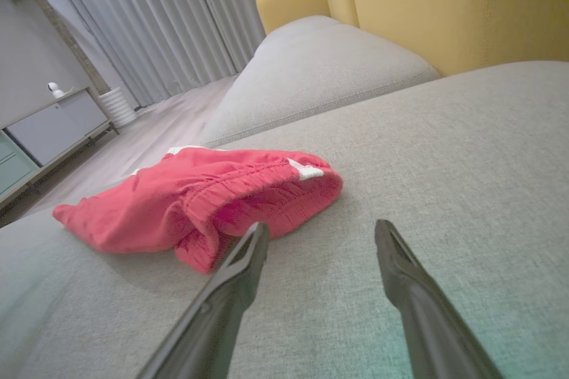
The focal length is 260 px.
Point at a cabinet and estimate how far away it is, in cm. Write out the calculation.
Pixel: (22, 139)
Opposite edges: (46, 107), (70, 147)
Span in pixels = sqrt((70 - 46)^2 + (147 - 107)^2) = 47 px
True span ≈ 33.3 cm
Distance = focal length * true span / span in pixels = 260 * 33.3 / 47 = 184.2 cm
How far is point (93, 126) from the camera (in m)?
2.333
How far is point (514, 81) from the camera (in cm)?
28.9
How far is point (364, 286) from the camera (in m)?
0.146
